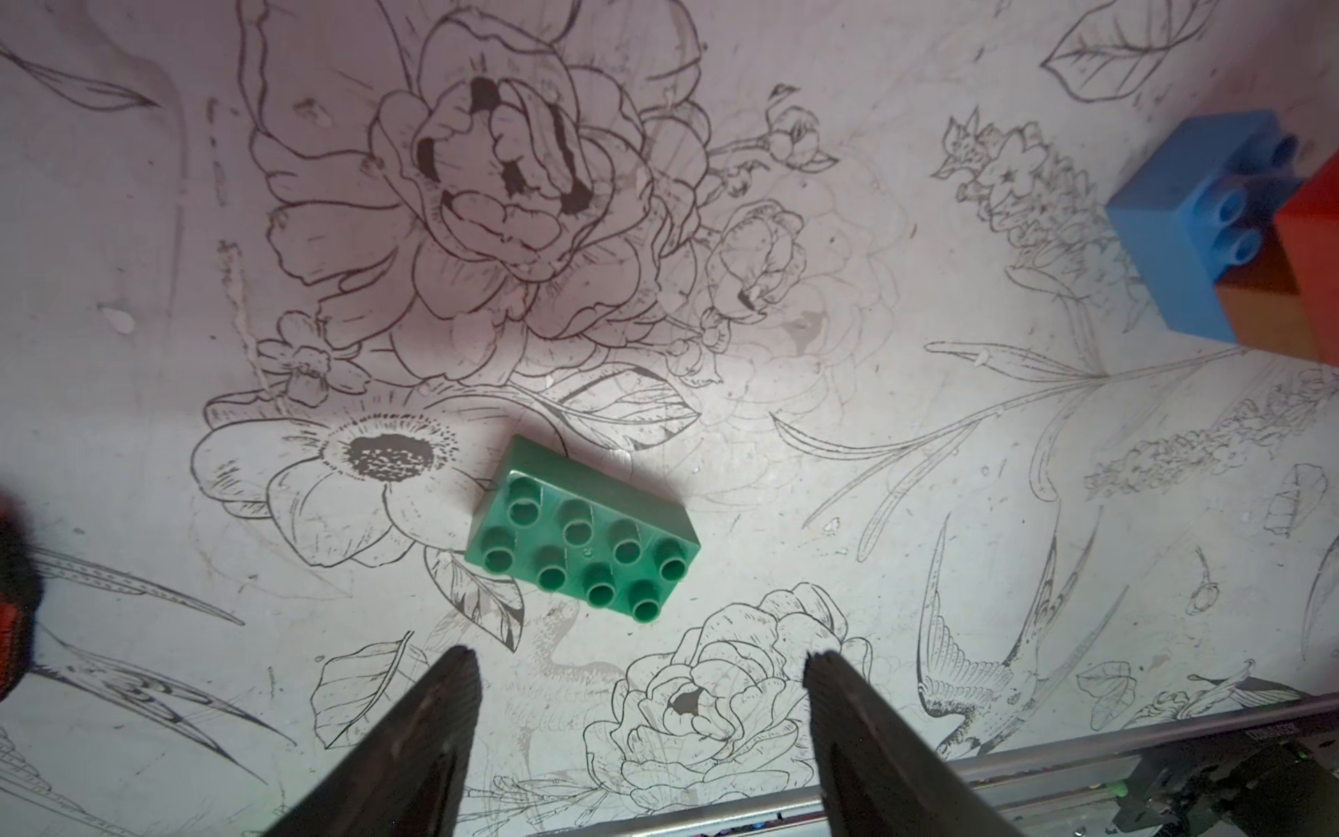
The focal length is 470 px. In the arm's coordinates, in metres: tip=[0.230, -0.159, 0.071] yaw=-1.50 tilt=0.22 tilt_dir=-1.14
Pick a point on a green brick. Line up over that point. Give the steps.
Green brick: pixel (569, 530)
Where the gripper would land: (616, 535)
Offset right in the image ~ -0.013 m
Offset up in the image ~ 0.003 m
Image right, in the arm's axes = (cos(yaw), sin(yaw)) = (cos(-1.50), sin(-1.50)) = (0.071, -0.997)
Image up, in the arm's axes = (-sin(yaw), cos(yaw)) = (0.997, 0.071)
Move = offset right * image right + offset up * image up = -0.013 * (0.071, -0.997) + 0.003 * (0.997, 0.071) = (0.002, 0.013) m
New position = tip + move = (0.230, -0.159) + (0.002, 0.013) = (0.232, -0.146) m
Distance to move = sqrt(0.002**2 + 0.013**2) = 0.013 m
Lined up before the move (within 0.02 m)? 0.013 < 0.02, so yes
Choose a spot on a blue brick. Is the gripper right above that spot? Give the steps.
Blue brick: pixel (1197, 204)
Where the gripper would land: (616, 535)
Offset right in the image ~ 0.169 m
Offset up in the image ~ 0.082 m
Image right, in the arm's axes = (cos(yaw), sin(yaw)) = (cos(-1.50), sin(-1.50)) = (0.071, -0.997)
Image up, in the arm's axes = (-sin(yaw), cos(yaw)) = (0.997, 0.071)
Move = offset right * image right + offset up * image up = 0.169 * (0.071, -0.997) + 0.082 * (0.997, 0.071) = (0.094, -0.163) m
New position = tip + move = (0.230, -0.159) + (0.094, -0.163) = (0.324, -0.322) m
Distance to move = sqrt(0.094**2 + (-0.163)**2) = 0.188 m
Lined up (within 0.02 m)? 0.188 >= 0.02, so no
